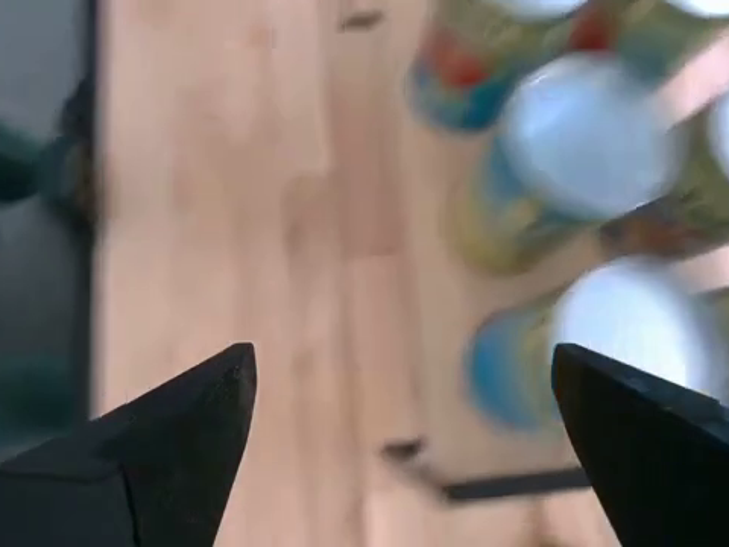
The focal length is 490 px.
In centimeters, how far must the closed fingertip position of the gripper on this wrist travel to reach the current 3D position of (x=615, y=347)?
9.6

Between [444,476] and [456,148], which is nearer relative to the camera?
[444,476]

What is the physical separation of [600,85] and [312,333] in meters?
0.28

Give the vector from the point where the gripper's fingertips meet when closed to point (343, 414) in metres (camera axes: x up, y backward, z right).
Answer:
(-0.091, -0.279, -0.027)

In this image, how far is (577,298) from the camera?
17.3 centimetres

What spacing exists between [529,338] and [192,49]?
1.333 ft

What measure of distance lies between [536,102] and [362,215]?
25.0 centimetres

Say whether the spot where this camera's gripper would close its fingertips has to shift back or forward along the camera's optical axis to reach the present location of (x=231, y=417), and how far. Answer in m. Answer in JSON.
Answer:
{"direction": "back", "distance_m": 0.019}

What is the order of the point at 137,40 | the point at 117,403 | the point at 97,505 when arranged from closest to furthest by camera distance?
the point at 97,505 → the point at 117,403 → the point at 137,40

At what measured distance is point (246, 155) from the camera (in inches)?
16.95

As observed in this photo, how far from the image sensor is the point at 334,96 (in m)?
0.45

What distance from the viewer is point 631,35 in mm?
242

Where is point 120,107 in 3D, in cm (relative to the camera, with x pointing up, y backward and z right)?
(14.4, -42.8, -21.2)

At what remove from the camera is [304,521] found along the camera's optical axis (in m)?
0.36

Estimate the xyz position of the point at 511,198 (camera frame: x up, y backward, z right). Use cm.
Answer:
(3.1, -20.6, 6.1)

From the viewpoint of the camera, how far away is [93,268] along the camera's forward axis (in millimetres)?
392

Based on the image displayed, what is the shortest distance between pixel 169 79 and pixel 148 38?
4.7cm

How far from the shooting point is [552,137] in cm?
18.7

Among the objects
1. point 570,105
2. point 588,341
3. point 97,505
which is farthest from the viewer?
point 570,105

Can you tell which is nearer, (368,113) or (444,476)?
(444,476)

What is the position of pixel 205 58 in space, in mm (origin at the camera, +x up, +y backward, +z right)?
(195, -449, -144)

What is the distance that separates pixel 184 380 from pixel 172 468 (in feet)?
0.06

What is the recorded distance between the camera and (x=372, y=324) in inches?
16.05

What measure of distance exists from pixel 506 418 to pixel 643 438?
0.549 ft

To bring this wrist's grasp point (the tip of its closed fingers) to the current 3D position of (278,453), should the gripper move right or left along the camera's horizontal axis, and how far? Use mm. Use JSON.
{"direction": "left", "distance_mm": 76}

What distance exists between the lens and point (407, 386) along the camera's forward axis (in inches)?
15.70

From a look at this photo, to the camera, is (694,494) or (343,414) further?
(343,414)
